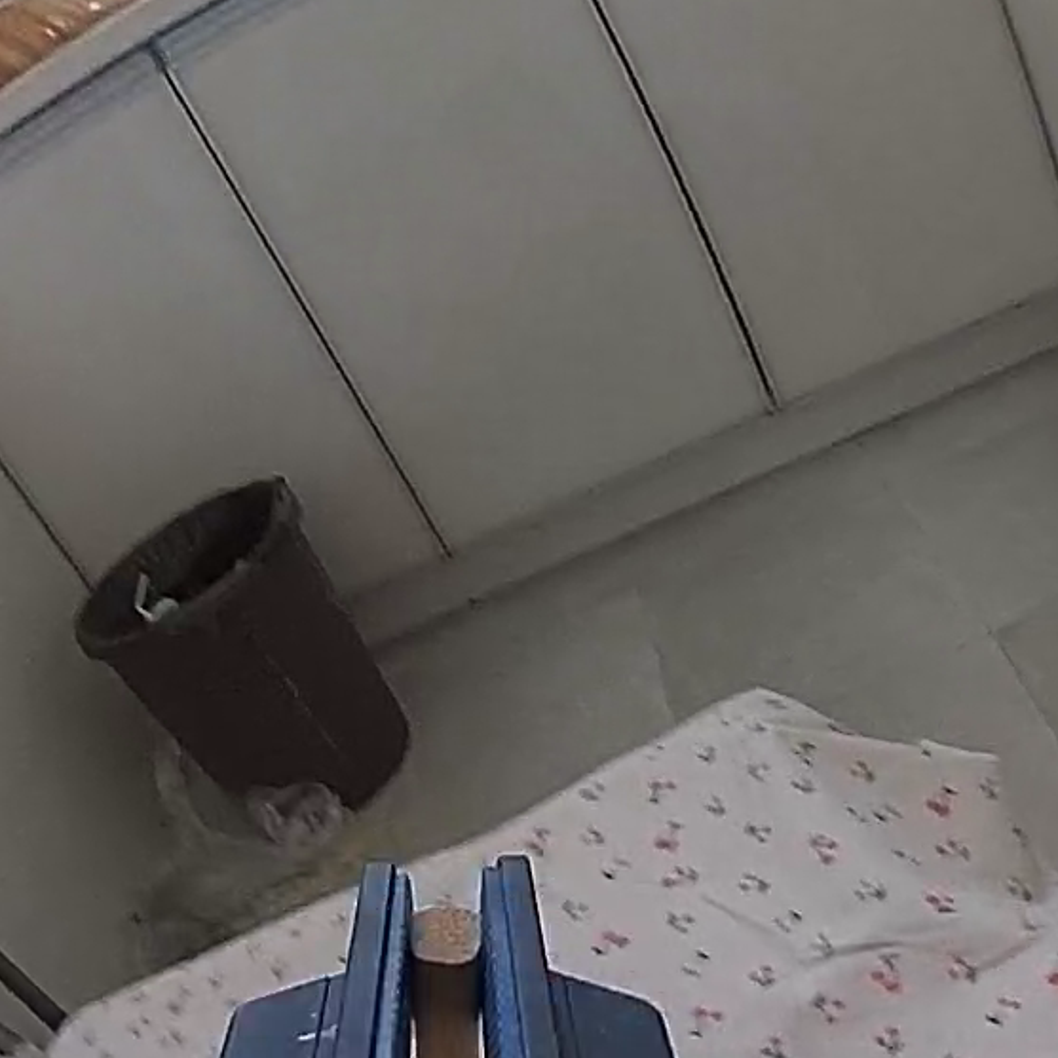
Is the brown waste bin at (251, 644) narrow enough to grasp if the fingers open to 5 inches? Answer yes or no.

No.

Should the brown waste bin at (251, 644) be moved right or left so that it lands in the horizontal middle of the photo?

right

